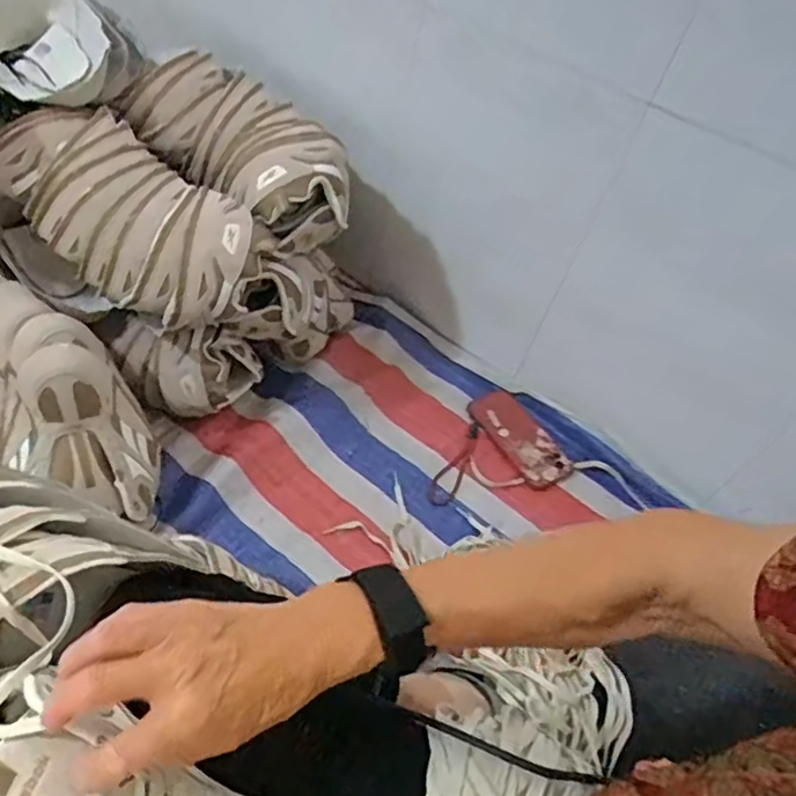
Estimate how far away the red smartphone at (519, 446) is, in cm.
94.1
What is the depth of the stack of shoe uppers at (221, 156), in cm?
84.6
